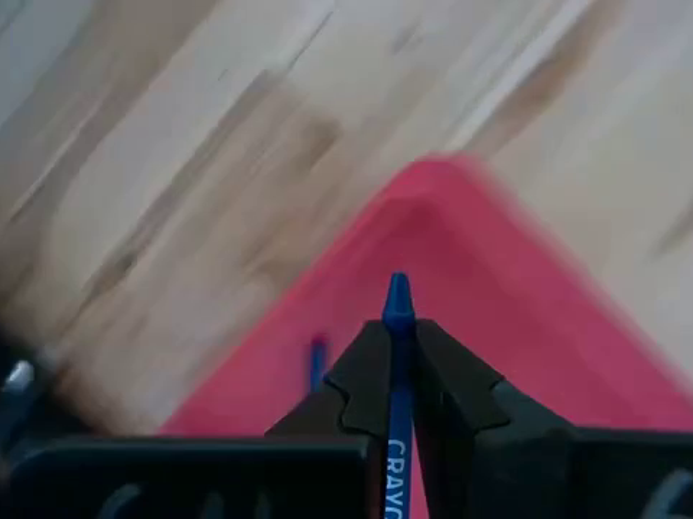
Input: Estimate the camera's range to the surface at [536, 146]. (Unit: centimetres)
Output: around 21.1 cm
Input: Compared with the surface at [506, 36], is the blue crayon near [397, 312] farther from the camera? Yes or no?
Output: no
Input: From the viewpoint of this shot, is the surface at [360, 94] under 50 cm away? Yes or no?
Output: yes
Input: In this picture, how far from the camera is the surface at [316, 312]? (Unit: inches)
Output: around 8.6 in
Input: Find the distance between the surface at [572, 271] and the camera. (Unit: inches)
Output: around 8.7 in
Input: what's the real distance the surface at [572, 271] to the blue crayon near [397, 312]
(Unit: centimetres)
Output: around 15.7 cm
